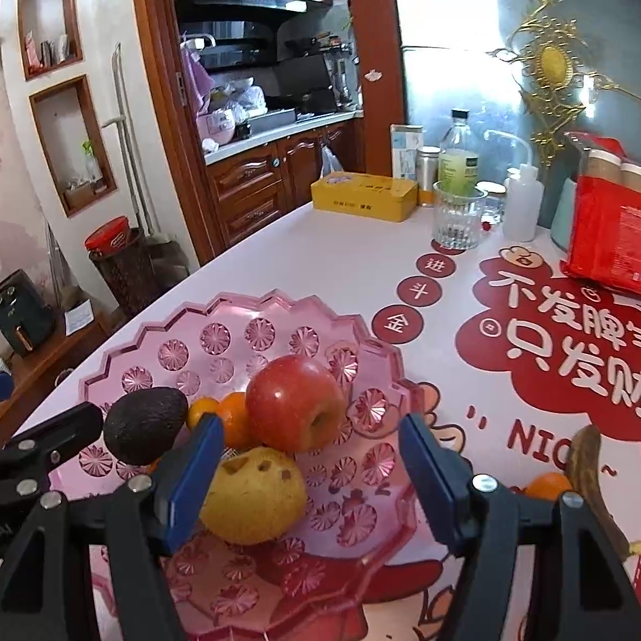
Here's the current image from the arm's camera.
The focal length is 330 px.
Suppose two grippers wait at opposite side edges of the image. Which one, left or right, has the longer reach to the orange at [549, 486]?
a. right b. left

b

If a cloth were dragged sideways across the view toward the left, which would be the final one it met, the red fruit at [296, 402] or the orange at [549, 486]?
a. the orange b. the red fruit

b

